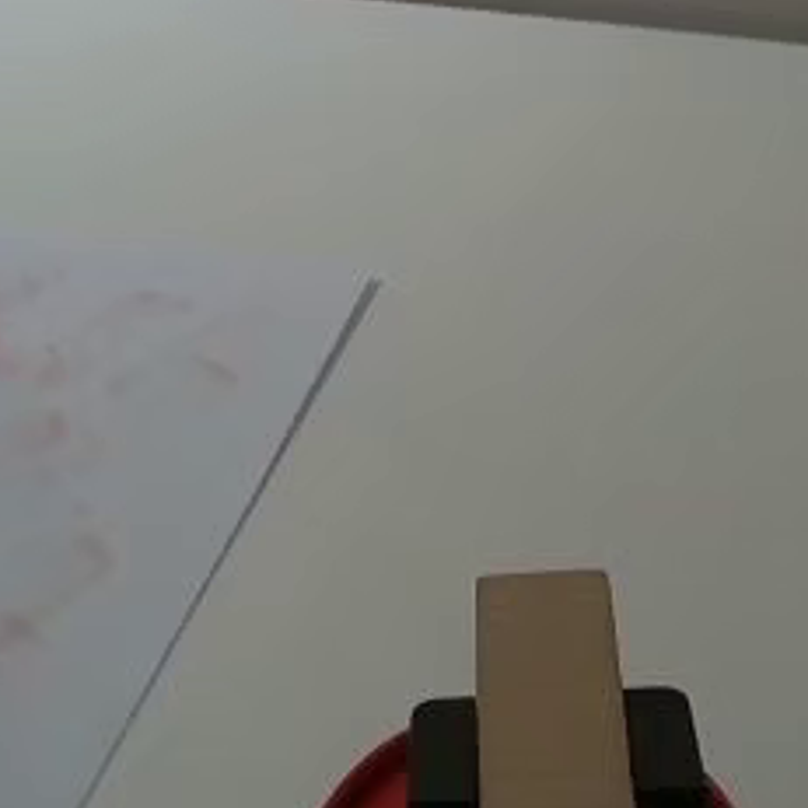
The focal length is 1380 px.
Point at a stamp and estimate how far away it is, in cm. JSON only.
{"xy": [550, 736], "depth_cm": 15.5}
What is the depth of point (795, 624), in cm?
24.4
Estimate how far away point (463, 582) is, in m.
0.251
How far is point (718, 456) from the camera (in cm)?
27.8
